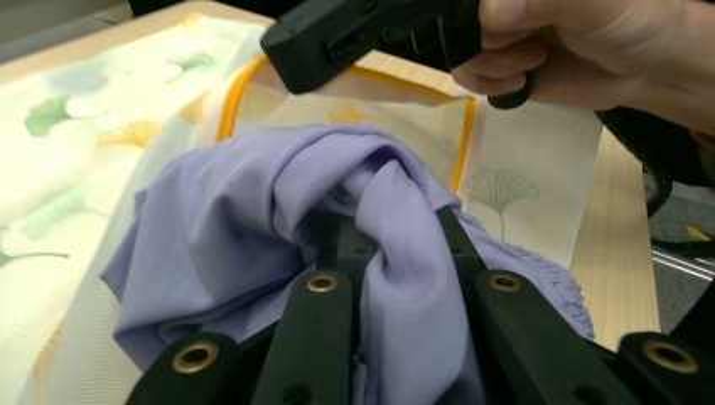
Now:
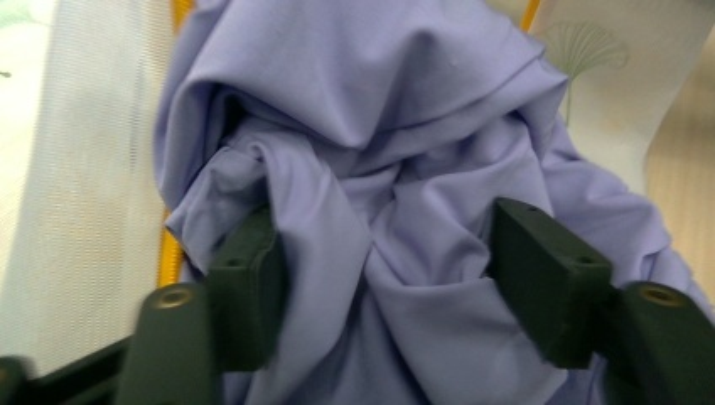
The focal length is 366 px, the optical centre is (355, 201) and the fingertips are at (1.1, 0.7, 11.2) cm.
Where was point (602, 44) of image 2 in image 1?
[518, 184]
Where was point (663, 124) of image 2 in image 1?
[578, 240]
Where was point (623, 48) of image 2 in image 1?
[533, 186]
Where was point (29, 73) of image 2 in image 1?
[83, 255]
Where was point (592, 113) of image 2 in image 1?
[523, 236]
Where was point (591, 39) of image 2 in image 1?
[508, 181]
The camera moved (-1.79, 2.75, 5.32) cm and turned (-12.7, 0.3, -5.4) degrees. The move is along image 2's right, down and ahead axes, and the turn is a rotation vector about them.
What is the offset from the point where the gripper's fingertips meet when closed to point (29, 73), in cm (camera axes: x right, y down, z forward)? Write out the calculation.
Same point in image 1: (83, 255)
Lens distortion: small
Without the rotation = (83, 255) rotated by (12.7, -0.3, 5.4) degrees = (80, 148)
Disparity in y = 148 - 73 = 75 px
Pixels from centre = 148 - 201 = -53 px
Depth = (focal length × move down - pixels from centre × move ahead) / disparity = (366 × 2.75 - (-53) × 5.32) / 75 = (1006.5 - (-281.96)) / 75 = 1288.46 / 75 = 17.2 cm
Right of the camera ≈ -15.5 cm
Down from the camera ≈ -6.1 cm
From the fingertips = (right, down, depth) - fingertips = (-15.5, -6.1, 17.2) - (1.1, 0.7, 11.2) = (-16.6, -6.8, 6.0) cm
If I closed now, would that point be between the fingertips? no
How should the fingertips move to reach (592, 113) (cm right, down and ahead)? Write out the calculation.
Same point in image 1: (523, 236)
Lens distortion: small
Without the rotation = (523, 236) rotated by (12.7, -0.3, 5.4) degrees = (520, 170)
Disparity in x = 520 - 592 = -72 px
Pixels from centre = 520 - 355 = 165 px
Depth = (focal length × move right - pixels from centre × move ahead) / disparity = (366 × (-1.79) - 165 × 5.32) / (-72) = (-655.14 - 877.8) / (-72) = -1532.94 / (-72) = 21.3 cm
Right of the camera ≈ 14.0 cm
Down from the camera ≈ -5.1 cm
From the fingertips = (right, down, depth) - fingertips = (14.0, -5.1, 21.3) - (1.1, 0.7, 11.2) = (12.9, -5.8, 10.1) cm
If I closed now, would that point be between the fingertips? no
